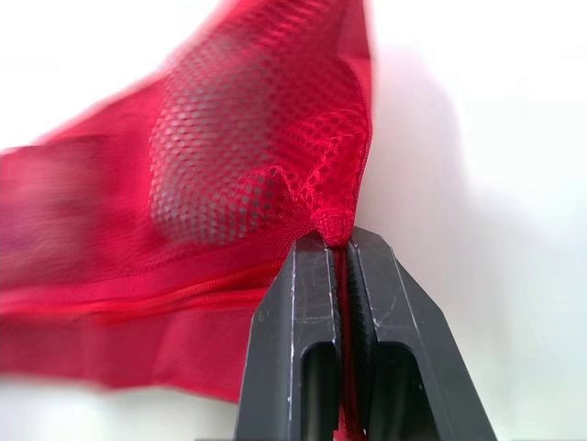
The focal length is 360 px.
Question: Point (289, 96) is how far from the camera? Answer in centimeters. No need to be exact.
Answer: 12 cm

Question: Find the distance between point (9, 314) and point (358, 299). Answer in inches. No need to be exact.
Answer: 8 in

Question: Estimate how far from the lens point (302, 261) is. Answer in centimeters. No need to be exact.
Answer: 7 cm

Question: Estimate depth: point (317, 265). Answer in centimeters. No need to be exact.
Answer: 7 cm

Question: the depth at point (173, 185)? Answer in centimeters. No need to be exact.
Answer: 13 cm

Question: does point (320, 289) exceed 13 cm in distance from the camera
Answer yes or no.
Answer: No

